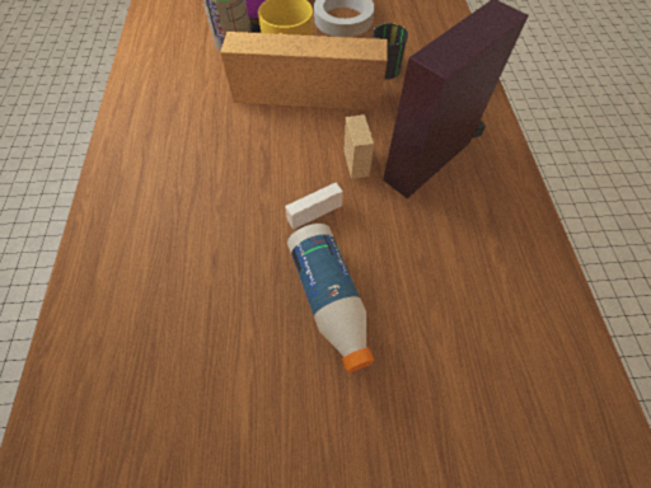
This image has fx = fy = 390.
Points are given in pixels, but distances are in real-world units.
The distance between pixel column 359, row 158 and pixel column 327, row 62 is 14.9 cm.
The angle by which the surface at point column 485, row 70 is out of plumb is 0°.
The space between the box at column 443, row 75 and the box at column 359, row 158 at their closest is 2.0 cm.
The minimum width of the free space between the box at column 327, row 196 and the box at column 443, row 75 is 7.1 cm.
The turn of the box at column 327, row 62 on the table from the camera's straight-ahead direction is 86°.
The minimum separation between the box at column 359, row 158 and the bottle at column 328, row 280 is 10.3 cm.
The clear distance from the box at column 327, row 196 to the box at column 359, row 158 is 3.8 cm.
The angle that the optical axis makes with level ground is 61°.
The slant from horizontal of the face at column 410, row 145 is 90°.
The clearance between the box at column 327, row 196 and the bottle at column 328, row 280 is 3.2 cm.
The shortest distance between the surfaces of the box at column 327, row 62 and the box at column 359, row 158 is 8.1 cm.
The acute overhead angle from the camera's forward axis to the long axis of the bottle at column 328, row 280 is 20°.
